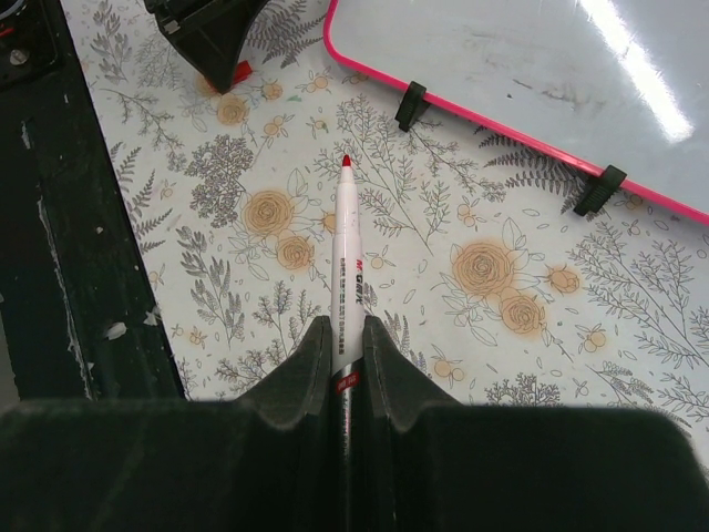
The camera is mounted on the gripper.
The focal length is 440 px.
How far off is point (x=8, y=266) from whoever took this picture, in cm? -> 36.1cm
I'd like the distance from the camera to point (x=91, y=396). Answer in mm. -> 321mm
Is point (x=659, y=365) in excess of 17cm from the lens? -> yes
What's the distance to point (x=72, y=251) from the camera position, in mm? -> 361mm
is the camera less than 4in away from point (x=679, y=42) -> no
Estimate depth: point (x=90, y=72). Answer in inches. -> 16.2in
